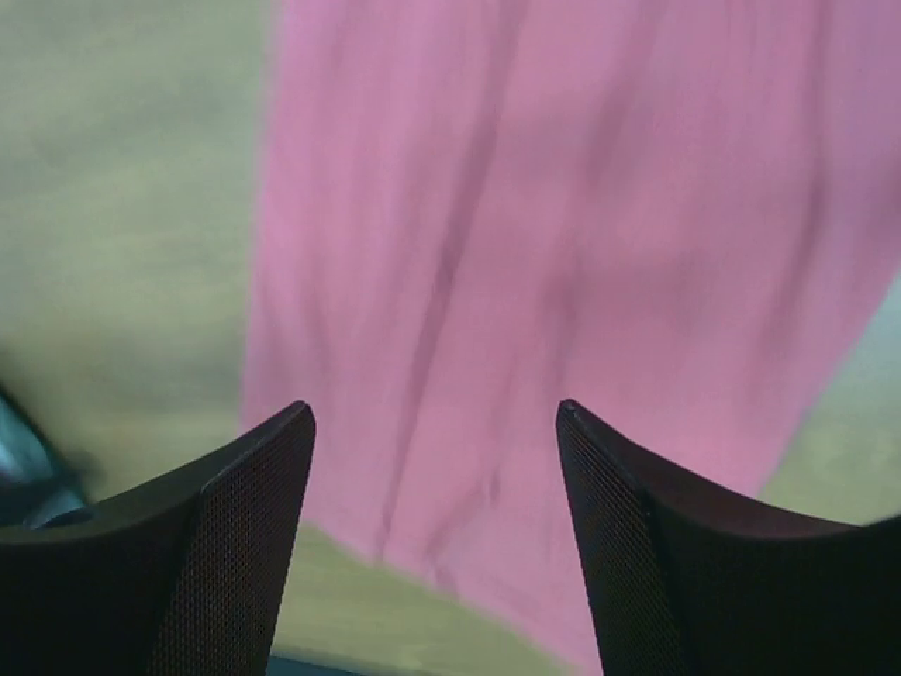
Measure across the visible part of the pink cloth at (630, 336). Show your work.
Actual size ≈ 29.5 cm
Edge pixels: (249, 336), (858, 336)
Size in pixels = 858 - 249 = 609 px
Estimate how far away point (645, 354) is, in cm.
24.2
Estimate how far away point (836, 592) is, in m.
0.05
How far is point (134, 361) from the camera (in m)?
0.37
